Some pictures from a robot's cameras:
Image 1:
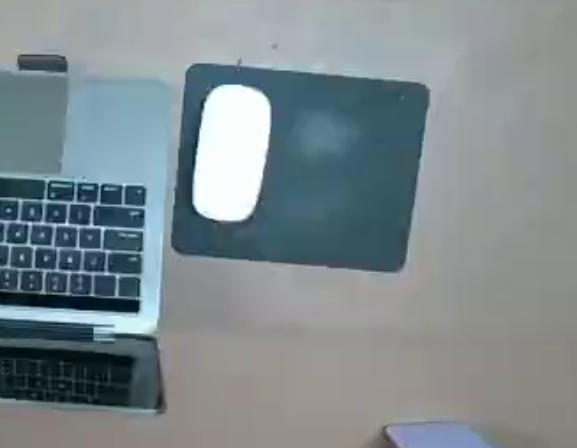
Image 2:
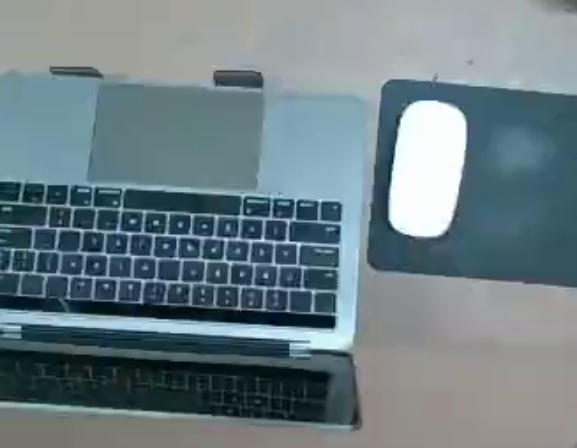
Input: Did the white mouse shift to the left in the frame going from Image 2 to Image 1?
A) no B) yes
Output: B) yes
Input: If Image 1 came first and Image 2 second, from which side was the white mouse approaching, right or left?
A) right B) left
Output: B) left
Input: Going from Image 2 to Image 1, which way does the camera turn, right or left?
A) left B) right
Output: B) right
